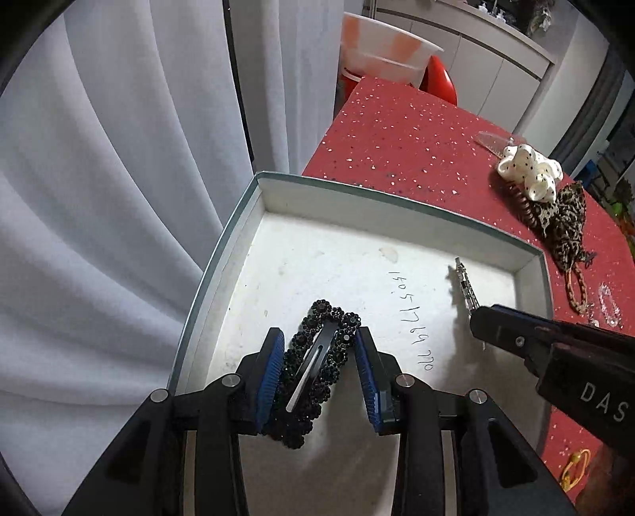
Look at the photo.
I want to know how far the point at (511, 165) is from the camera.
Approx. 171 millimetres
Camera-to-point at (502, 227) range?
Approx. 179 millimetres
Which is farther away in this picture, the point at (165, 103) or the point at (498, 108)?
The point at (498, 108)
The point at (279, 154) vs the point at (375, 415): how much deeper into the scene is the first?
Approx. 454 millimetres
Depth estimate for the point at (310, 374), please.
Approx. 114 millimetres
